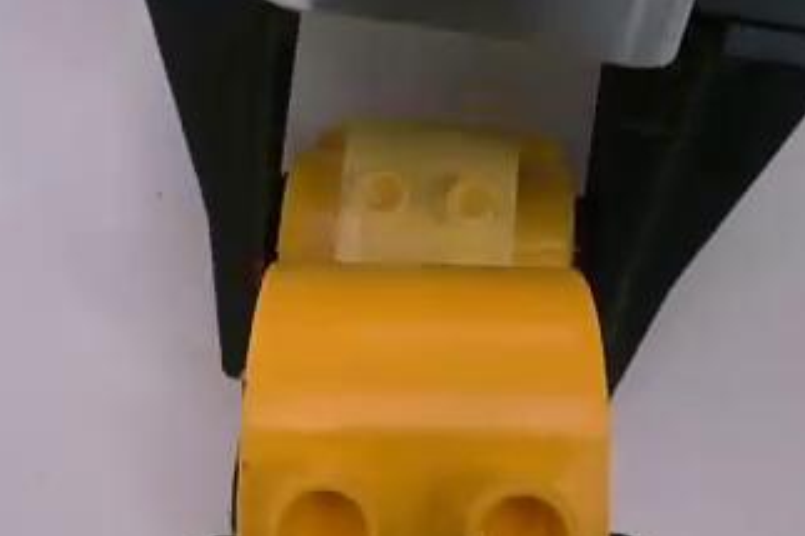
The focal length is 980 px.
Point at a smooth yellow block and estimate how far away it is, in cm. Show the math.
Location: (422, 467)
Endpoints: (238, 475), (609, 478)
Span in pixels = √((609 - 238)² + (478 - 475)²) = 371 px
Physical span ≈ 3.3 cm
Distance = focal length × physical span / span in pixels = 980 × 3.3 / 371 = 8.7 cm
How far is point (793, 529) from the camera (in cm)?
19.5
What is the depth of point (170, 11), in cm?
14.6
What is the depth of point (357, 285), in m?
0.098
